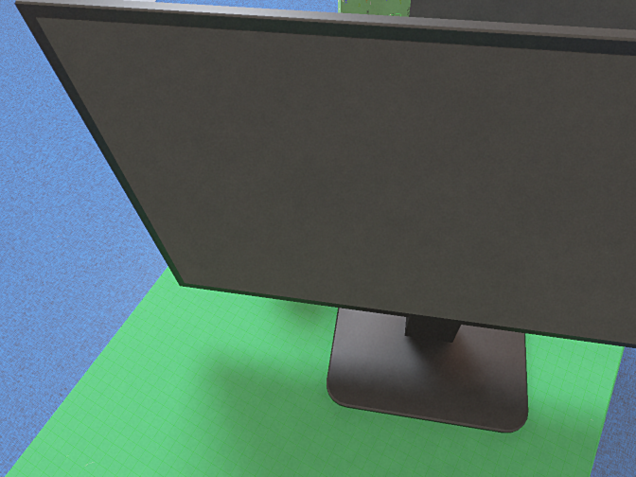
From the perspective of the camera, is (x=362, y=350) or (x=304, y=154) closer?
(x=304, y=154)

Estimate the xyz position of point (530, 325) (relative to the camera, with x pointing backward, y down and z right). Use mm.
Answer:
(-520, 84, 207)

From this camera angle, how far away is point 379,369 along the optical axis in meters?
0.601

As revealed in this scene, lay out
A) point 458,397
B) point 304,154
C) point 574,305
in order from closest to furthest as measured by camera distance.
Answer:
point 304,154, point 574,305, point 458,397

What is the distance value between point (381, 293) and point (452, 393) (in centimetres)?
16.0

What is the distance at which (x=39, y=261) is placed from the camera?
145.4 cm

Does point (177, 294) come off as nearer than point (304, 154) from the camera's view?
No

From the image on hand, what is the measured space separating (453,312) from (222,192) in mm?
261

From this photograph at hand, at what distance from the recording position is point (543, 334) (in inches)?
21.02

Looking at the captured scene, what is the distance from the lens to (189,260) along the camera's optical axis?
1.720ft

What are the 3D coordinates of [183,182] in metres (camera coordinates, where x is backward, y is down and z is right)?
(-0.409, -0.044, -0.105)

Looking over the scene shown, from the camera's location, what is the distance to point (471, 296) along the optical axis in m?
0.490

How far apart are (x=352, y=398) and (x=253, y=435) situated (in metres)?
0.116

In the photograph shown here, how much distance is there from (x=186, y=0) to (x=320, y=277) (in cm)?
190.0

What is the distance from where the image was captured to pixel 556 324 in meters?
0.509

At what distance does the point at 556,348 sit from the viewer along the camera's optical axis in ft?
2.022

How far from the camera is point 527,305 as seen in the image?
486 mm
